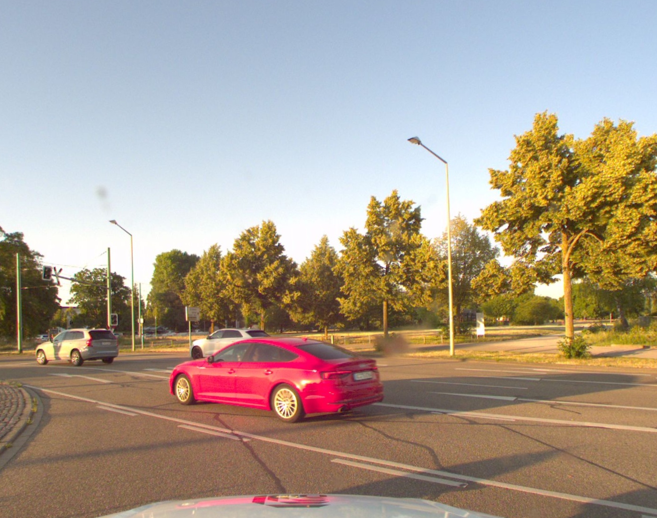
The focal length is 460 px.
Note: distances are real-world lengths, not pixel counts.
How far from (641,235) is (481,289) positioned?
6355 millimetres

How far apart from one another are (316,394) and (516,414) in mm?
3636

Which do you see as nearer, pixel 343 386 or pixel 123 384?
pixel 343 386

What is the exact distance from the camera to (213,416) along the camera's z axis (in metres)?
7.56

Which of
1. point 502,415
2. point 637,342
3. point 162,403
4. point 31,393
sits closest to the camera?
point 502,415

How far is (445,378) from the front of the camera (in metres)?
13.7

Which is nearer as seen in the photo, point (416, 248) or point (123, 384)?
point (123, 384)

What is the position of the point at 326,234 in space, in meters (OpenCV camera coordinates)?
(-0.46, -2.03, 41.48)

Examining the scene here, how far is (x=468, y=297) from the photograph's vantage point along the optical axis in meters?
33.5

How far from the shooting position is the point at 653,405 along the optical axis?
8.96 metres

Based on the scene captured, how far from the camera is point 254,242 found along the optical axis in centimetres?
3470

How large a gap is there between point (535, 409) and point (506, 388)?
2.87 m

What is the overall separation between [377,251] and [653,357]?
43.0 ft

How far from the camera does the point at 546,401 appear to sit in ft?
30.8

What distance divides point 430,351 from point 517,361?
7307 millimetres

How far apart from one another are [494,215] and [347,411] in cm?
1655

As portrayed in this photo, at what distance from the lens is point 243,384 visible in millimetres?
7809

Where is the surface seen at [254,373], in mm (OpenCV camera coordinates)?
(-1307, 1954, 7635)

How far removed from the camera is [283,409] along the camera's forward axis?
23.7 feet

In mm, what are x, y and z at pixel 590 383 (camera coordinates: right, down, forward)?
(6783, 3286, 12365)

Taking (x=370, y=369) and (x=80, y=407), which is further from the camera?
(x=80, y=407)

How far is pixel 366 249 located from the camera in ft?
93.1

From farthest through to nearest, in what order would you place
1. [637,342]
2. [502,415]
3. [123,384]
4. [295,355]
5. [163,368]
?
1. [637,342]
2. [163,368]
3. [123,384]
4. [502,415]
5. [295,355]
